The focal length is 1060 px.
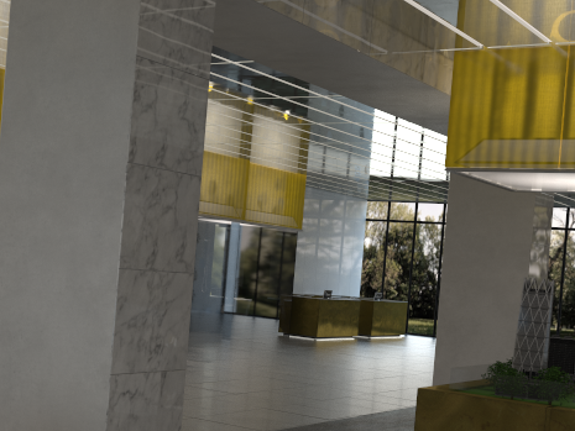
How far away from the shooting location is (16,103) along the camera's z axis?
415 inches

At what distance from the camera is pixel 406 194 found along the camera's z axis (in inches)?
1824

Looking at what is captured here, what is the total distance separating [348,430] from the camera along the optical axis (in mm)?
17584

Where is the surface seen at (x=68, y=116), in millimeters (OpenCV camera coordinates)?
(-2087, -981, 10227)

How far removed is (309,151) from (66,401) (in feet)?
72.9

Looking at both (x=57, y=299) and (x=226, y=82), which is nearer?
(x=57, y=299)

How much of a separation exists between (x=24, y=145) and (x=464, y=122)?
26.8 ft

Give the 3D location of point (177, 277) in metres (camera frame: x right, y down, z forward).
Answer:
(-1.09, 0.62, 10.77)

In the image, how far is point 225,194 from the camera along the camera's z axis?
34033 millimetres

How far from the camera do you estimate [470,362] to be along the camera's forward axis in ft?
74.0

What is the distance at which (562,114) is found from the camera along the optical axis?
641 inches

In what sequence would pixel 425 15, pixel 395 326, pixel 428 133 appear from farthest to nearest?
1. pixel 395 326
2. pixel 428 133
3. pixel 425 15

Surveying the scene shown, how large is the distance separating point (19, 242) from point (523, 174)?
9006mm

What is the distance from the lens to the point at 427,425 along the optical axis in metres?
17.0

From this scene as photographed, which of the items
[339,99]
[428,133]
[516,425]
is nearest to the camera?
[516,425]

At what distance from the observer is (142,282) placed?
10.2 m

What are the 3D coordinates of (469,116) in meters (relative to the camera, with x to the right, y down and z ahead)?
(2.52, -1.43, 16.81)

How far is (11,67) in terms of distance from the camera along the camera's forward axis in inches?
417

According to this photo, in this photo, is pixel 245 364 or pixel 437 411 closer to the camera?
pixel 437 411

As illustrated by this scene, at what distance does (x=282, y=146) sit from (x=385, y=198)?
62.1 feet

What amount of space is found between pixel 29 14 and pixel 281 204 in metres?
27.8

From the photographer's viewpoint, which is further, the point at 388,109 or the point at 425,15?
the point at 388,109

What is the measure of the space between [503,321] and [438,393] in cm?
569
